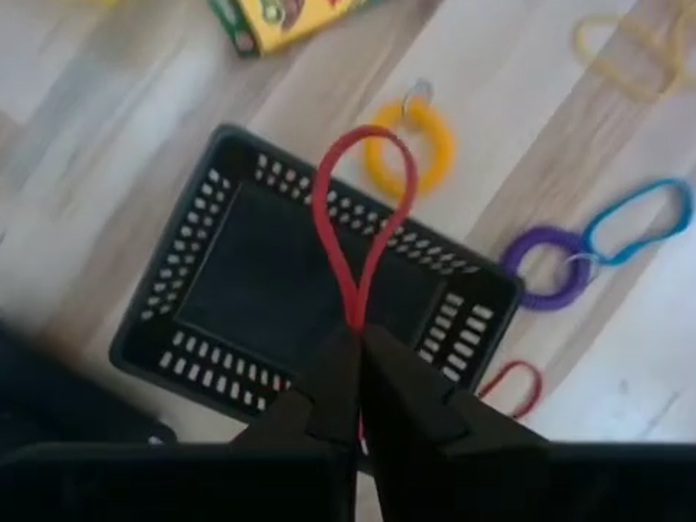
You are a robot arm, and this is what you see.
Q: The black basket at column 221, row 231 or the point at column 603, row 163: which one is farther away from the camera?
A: The point at column 603, row 163
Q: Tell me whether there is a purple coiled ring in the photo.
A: Yes, there is.
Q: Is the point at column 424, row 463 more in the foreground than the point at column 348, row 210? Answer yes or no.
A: Yes
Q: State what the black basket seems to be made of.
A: The black basket seems to be made of plastic.
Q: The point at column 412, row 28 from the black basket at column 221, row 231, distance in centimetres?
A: Approximately 14.8 cm
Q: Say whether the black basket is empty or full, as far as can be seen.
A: The black basket looks empty in the part that can be seen.
